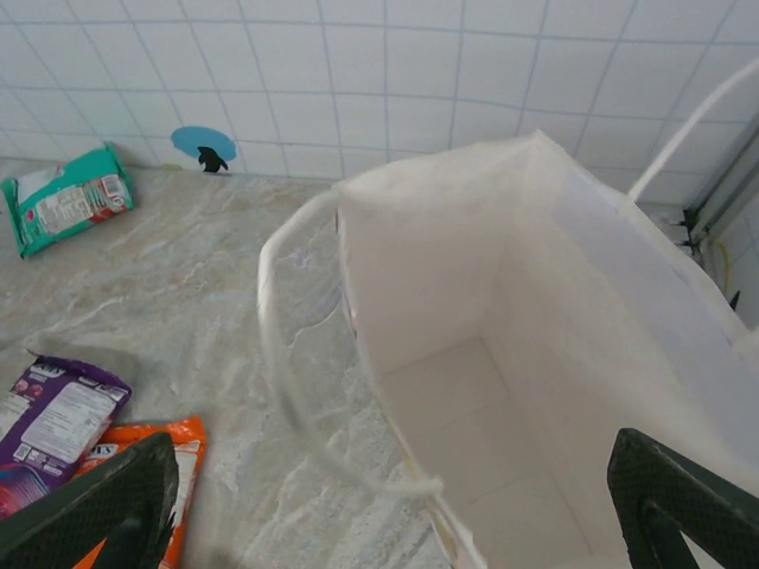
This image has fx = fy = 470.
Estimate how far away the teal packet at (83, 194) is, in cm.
55.6
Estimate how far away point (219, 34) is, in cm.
47.4
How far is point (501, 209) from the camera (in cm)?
29.8
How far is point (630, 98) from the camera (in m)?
0.46
